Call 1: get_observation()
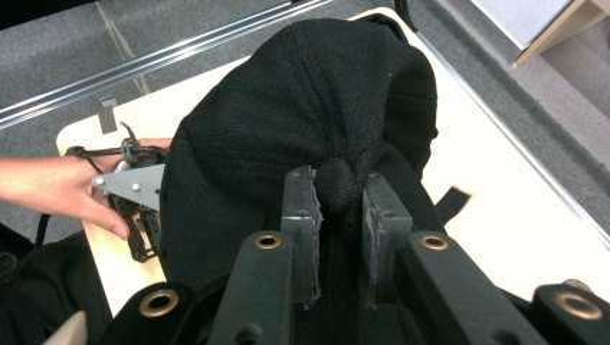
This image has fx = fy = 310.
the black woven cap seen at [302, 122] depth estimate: 4.5 inches
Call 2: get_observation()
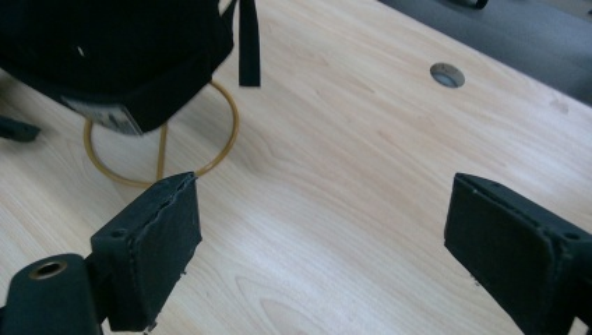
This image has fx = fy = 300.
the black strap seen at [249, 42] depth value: 8.8 inches
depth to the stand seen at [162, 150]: 12.3 inches
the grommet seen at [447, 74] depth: 16.6 inches
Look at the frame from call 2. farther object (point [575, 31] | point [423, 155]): point [575, 31]
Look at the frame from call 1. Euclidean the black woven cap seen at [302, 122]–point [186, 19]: 58.6 inches
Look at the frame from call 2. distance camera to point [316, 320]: 9.7 inches
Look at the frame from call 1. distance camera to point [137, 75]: 48.3 inches
